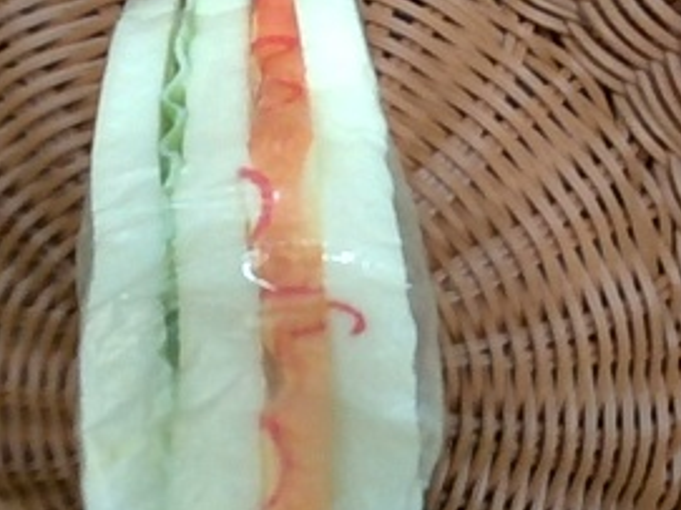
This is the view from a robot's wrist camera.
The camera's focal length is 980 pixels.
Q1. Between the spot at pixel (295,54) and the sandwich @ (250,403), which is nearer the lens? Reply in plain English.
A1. Out of the sandwich @ (250,403) and the spot at pixel (295,54), closest to the camera is the sandwich @ (250,403).

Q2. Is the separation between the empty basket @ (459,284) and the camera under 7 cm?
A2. The camera can't see the empty basket from here.

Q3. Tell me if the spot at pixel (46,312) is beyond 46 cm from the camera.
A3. Nope

